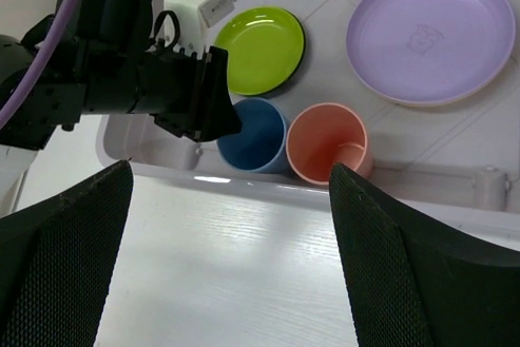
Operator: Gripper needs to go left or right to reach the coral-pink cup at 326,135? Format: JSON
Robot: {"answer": "right"}
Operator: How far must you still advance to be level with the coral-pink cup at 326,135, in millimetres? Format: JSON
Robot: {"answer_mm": 226}
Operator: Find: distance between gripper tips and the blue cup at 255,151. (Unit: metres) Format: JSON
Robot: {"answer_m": 0.376}
